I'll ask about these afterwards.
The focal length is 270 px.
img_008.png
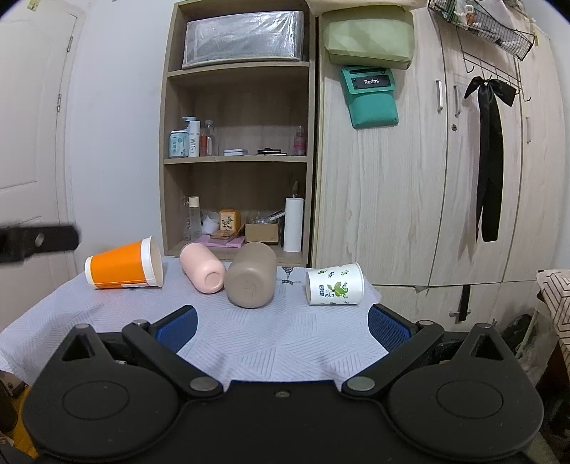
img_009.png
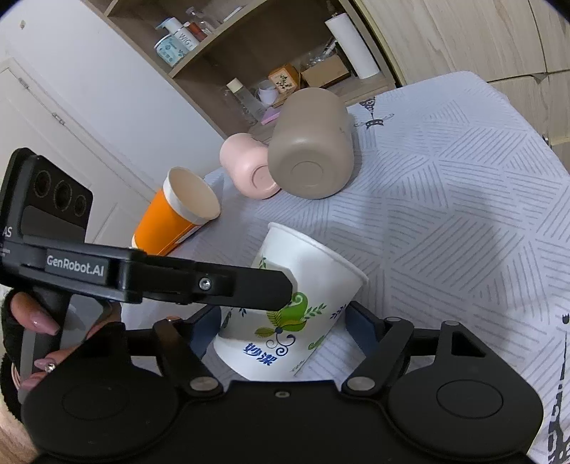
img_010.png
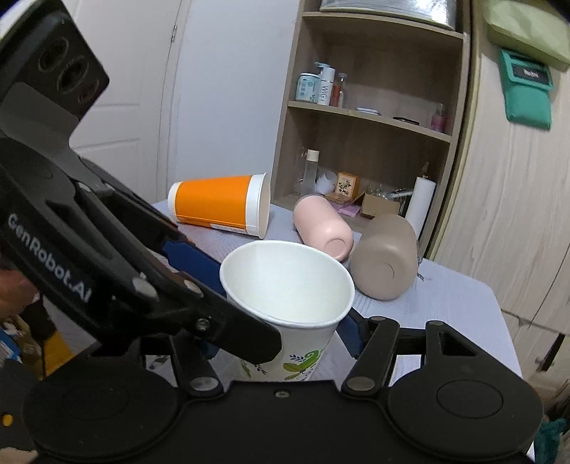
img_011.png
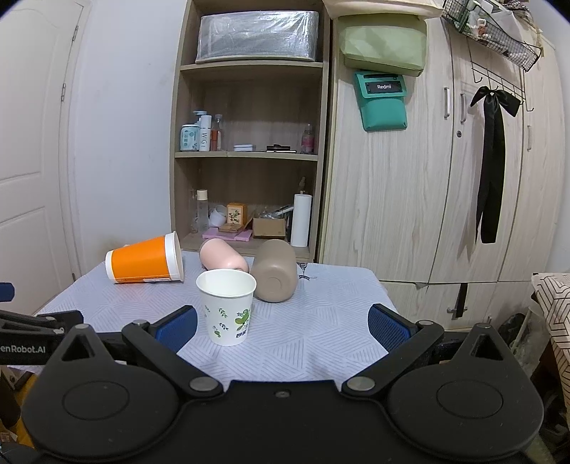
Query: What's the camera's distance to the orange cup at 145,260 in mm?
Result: 409
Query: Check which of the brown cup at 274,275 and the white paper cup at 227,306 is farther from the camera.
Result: brown cup
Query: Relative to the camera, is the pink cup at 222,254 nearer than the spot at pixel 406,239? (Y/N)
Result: Y
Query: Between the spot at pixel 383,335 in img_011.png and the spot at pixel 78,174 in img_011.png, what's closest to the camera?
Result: spot at pixel 383,335 in img_011.png
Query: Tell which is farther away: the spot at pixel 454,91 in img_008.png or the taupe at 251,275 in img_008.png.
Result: spot at pixel 454,91 in img_008.png
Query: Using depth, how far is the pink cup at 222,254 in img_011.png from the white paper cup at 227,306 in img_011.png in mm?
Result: 180
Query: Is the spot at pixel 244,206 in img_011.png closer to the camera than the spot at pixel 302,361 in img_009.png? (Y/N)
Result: N
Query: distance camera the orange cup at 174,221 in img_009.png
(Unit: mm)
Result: 322
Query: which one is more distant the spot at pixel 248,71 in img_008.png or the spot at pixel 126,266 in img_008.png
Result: spot at pixel 248,71 in img_008.png
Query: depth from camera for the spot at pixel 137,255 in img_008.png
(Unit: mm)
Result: 392
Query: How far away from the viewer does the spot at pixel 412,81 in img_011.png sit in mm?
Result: 608
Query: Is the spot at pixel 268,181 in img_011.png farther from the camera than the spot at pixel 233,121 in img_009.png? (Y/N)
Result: Y
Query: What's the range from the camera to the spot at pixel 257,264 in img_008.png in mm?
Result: 383
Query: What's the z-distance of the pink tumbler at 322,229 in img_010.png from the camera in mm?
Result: 320
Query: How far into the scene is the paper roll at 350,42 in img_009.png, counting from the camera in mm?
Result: 484
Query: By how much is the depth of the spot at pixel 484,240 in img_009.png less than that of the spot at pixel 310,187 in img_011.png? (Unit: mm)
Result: 860
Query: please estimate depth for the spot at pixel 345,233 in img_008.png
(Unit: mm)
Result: 747
